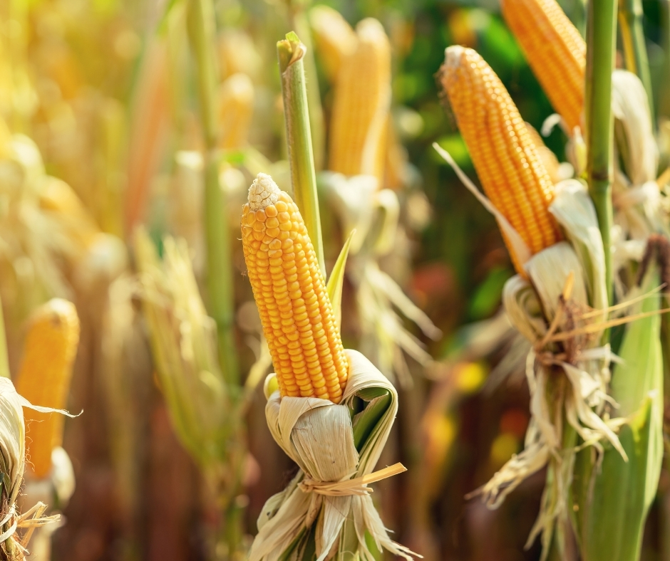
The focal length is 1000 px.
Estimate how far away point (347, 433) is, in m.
0.603
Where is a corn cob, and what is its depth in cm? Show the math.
Location: (291, 295)
Edge pixels: (259, 174), (321, 396)
Size in the image = √((321 - 259)² + (396 - 174)²) = 230 px
Real size ≈ 13.6 cm
Distance = focal length · real size / size in the image = 1000 · 13.6 / 230 = 59.1 cm
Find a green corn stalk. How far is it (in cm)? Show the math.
Location: (300, 138)
Edge pixels: (287, 33), (323, 277)
Size in the image = √((323 - 287)² + (277 - 33)²) = 247 px
Real size ≈ 15.4 cm
Distance = focal length · real size / size in the image = 1000 · 15.4 / 247 = 62.3 cm
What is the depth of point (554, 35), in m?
0.760
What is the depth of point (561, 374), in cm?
71.1
